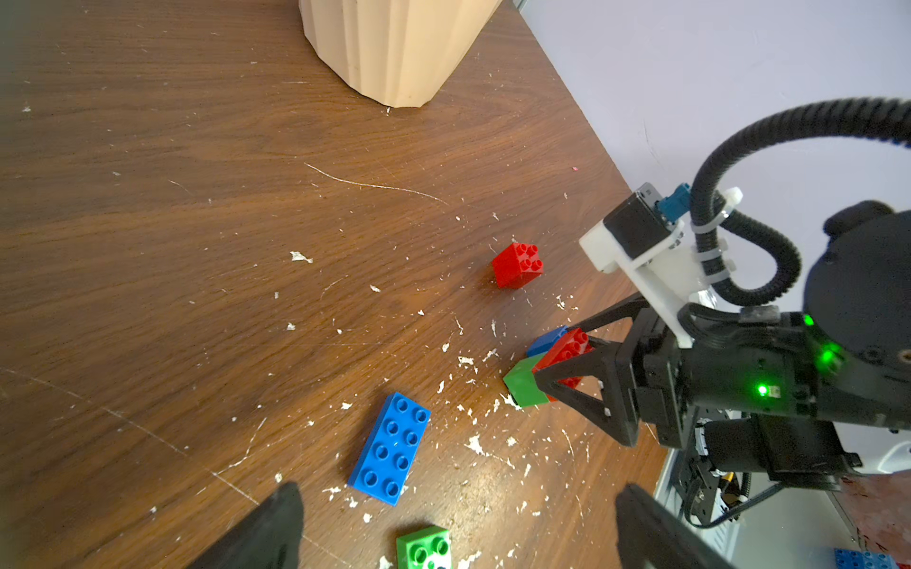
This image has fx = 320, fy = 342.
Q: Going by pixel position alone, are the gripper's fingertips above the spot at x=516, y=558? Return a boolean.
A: true
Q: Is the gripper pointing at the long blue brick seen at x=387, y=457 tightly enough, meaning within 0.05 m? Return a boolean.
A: false
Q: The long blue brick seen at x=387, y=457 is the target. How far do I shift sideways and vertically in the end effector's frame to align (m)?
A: left 0.046 m, down 0.094 m
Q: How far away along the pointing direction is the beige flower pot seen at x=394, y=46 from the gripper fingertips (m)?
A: around 0.287 m
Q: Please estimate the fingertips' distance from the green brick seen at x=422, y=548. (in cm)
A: around 15.0 cm
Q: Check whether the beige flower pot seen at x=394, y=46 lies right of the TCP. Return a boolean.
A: false
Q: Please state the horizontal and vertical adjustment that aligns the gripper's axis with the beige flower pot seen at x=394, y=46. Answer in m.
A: left 0.055 m, up 0.151 m
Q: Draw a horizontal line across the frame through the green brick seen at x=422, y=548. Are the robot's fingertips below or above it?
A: above
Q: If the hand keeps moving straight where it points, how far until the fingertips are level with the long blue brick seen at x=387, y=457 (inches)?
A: around 3.3 in
